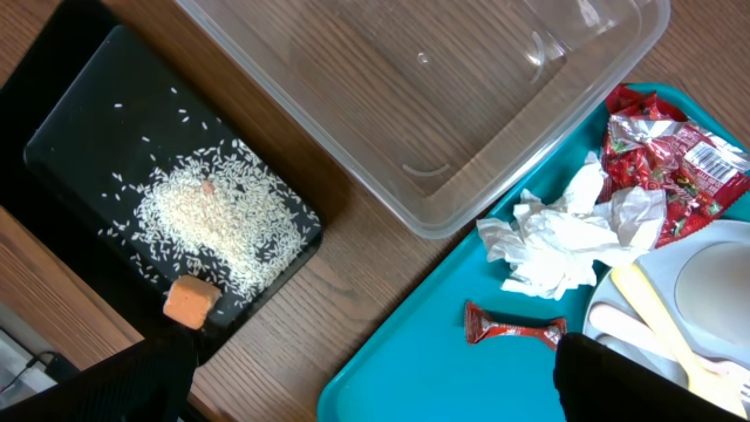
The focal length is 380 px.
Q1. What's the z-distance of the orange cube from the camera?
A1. 32.9 centimeters

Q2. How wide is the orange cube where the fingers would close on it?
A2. 3.7 centimeters

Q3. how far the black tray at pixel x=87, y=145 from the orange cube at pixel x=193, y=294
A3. 16.7 centimeters

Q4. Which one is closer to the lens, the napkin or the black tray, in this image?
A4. The napkin

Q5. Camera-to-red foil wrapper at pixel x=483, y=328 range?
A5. 30.6 centimeters

